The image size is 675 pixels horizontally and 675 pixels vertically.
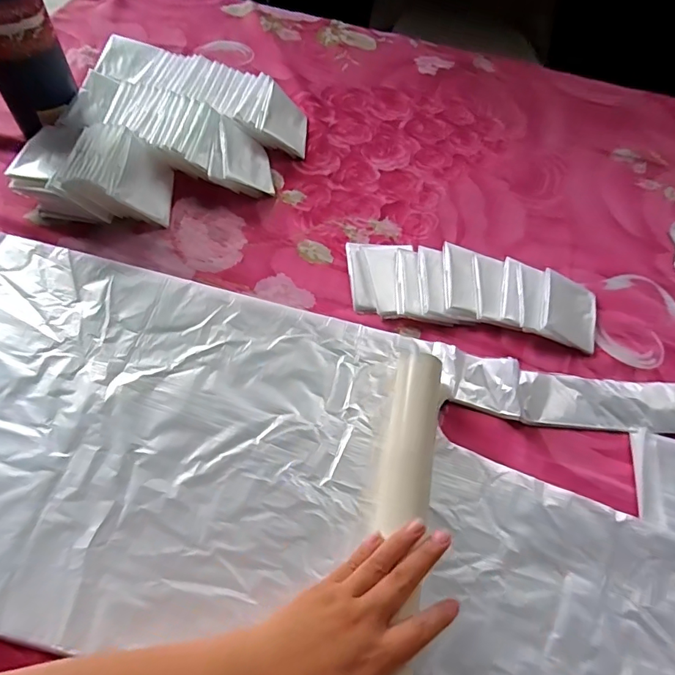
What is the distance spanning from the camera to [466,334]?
1.533ft

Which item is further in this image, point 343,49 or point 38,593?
point 343,49

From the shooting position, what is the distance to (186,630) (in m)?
0.317

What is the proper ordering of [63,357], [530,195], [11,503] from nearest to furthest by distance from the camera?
[11,503], [63,357], [530,195]

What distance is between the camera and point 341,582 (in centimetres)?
30.6

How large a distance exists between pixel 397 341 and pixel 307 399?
0.346 ft

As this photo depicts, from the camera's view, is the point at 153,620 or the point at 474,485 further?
the point at 474,485

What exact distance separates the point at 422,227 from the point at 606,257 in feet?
0.718

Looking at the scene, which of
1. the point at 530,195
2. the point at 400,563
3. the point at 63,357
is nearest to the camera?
the point at 400,563

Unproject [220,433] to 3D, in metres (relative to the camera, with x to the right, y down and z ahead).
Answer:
(-0.100, 0.082, 0.394)

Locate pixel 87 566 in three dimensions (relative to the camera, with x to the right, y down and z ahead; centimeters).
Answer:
(-18.1, 16.5, 33.2)

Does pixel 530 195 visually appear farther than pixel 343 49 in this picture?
No

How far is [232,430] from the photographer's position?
39.7 centimetres

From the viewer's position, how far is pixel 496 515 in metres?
0.380

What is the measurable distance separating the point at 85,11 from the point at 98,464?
0.661 m

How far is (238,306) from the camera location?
45.3 cm

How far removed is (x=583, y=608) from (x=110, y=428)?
400 mm

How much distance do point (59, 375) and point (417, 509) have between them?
0.322 metres

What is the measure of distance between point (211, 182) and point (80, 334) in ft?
0.706

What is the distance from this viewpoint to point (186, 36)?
0.657 m

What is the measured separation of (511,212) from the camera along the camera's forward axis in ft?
1.845

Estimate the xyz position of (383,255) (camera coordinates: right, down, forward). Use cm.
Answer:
(4.9, -8.8, 49.7)

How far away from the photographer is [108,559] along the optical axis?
0.337 m
